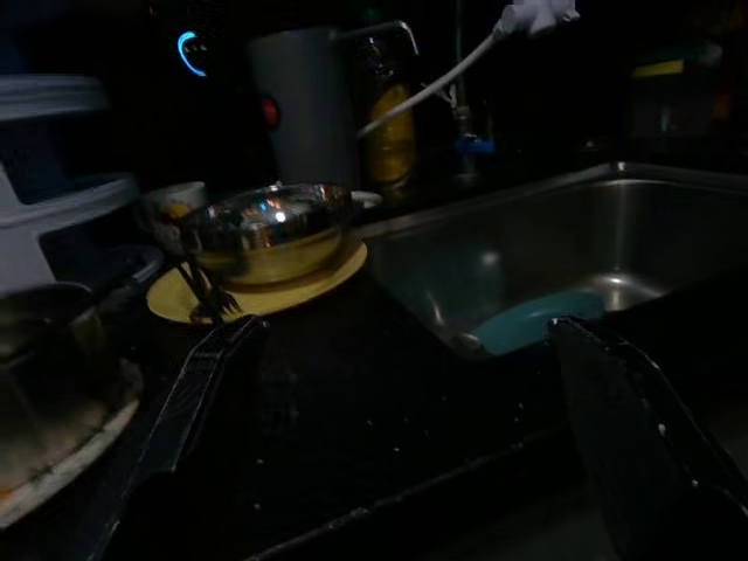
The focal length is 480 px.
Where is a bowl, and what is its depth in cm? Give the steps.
Location: (276, 233)
Opposite edges: (196, 256), (349, 213)
Apparent span = √((349 - 196)² + (256 - 213)²) = 159 px
Real span ≈ 14.4 cm
Distance = focal length × real span / apparent span = 480 × 14.4 / 159 = 43.5 cm
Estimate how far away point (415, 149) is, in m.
0.73
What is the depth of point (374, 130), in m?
0.68
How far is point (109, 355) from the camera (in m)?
0.31
